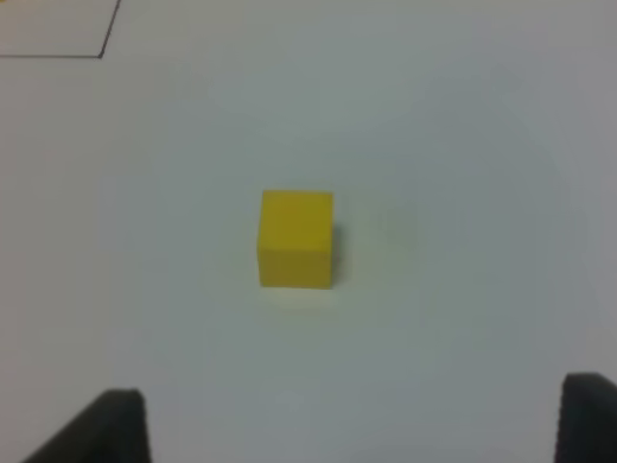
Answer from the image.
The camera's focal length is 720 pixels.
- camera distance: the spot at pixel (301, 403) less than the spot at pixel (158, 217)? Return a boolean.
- true
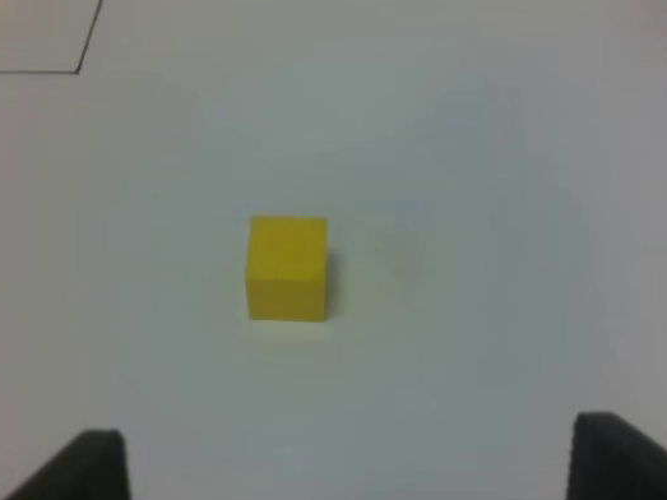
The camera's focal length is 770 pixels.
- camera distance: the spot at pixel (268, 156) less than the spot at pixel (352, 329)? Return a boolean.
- false
